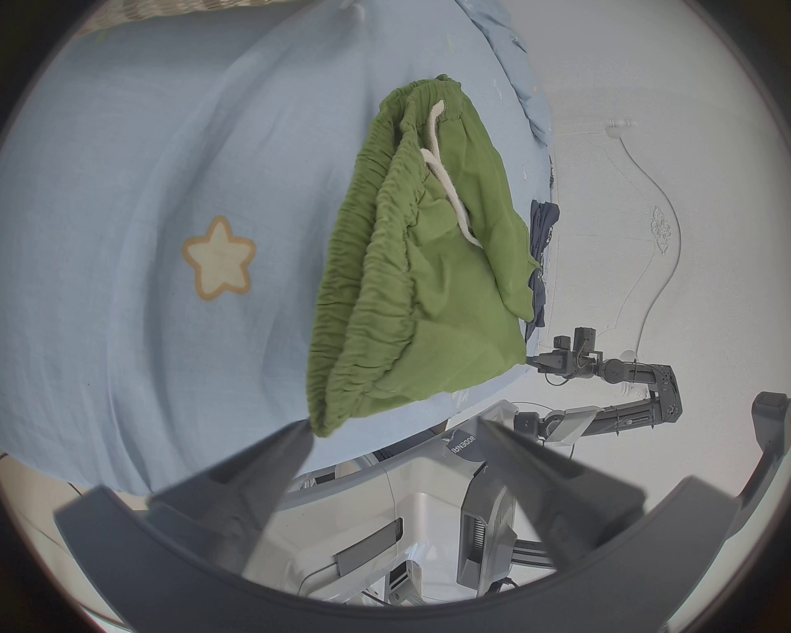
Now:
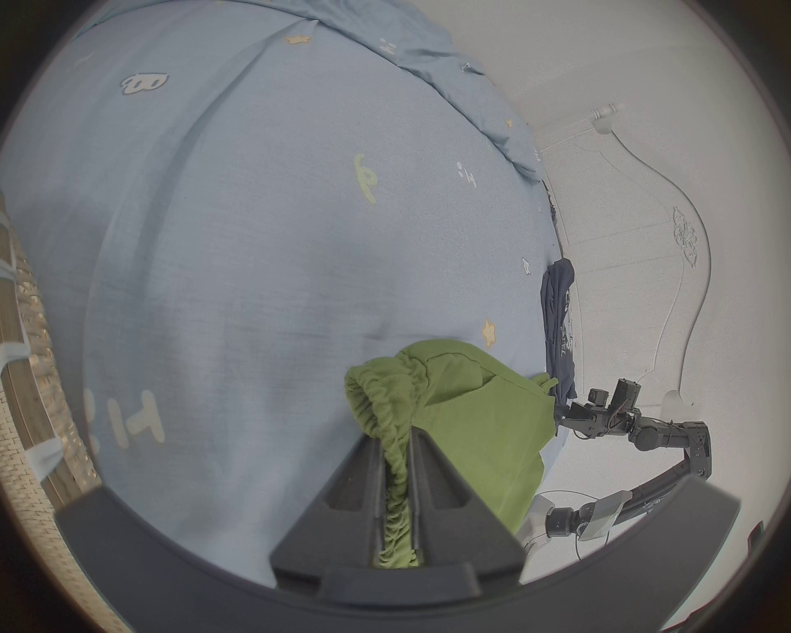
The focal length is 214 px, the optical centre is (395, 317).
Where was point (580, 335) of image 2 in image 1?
[553, 284]
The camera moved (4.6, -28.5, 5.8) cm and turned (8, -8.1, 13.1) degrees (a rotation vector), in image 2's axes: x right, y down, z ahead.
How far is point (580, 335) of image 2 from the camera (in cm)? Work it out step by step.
In image 1: (553, 284)
Lens distortion: too large to triangulate
Estimated depth ≈ 69.3 cm
